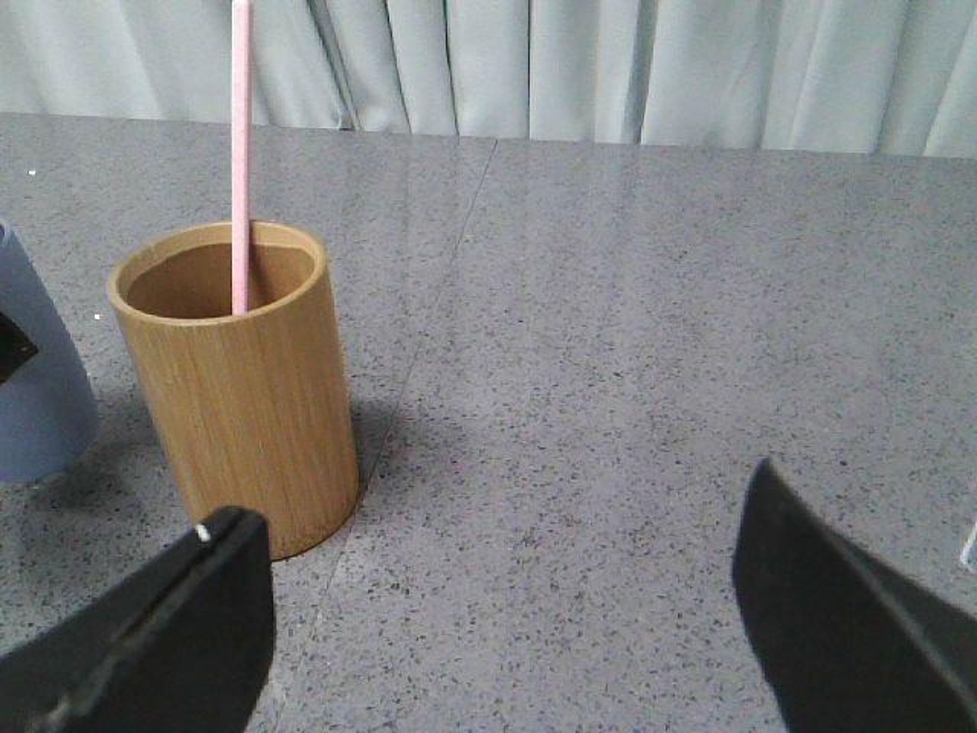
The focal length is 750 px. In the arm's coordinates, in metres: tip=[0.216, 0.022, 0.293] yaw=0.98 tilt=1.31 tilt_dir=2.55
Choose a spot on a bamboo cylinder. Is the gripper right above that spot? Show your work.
Bamboo cylinder: pixel (246, 390)
Where the gripper would land: below the image
Offset right in the image ≈ -0.095 m
Offset up in the image ≈ 0.146 m
Image right, in the arm's axes = (cos(yaw), sin(yaw)) = (cos(0.98), sin(0.98)) = (0.557, 0.830)
Image up, in the arm's axes = (-sin(yaw), cos(yaw)) = (-0.830, 0.557)
Move = offset right * image right + offset up * image up = -0.095 * (0.557, 0.830) + 0.146 * (-0.830, 0.557) = (-0.174, 0.002) m
Goal = tip + move = (0.216, 0.022) + (-0.174, 0.002) = (0.042, 0.024) m
Length of the move = sqrt((-0.174)^2 + 0.002^2) = 0.174 m
Lined up (within 0.02 m)? 0.174 >= 0.02, so no
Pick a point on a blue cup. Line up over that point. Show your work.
Blue cup: pixel (49, 416)
Where the gripper would land: below the image
Offset right in the image ≈ -0.195 m
Offset up in the image ≈ 0.174 m
Image right, in the arm's axes = (cos(yaw), sin(yaw)) = (cos(0.98), sin(0.98)) = (0.557, 0.830)
Image up, in the arm's axes = (-sin(yaw), cos(yaw)) = (-0.830, 0.557)
Move = offset right * image right + offset up * image up = -0.195 * (0.557, 0.830) + 0.174 * (-0.830, 0.557) = (-0.253, -0.065) m
Goal = tip + move = (0.216, 0.022) + (-0.253, -0.065) = (-0.037, -0.043) m
Length of the move = sqrt((-0.253)^2 + (-0.065)^2) = 0.261 m
Lined up already (within 0.02 m)? 0.261 >= 0.02, so no
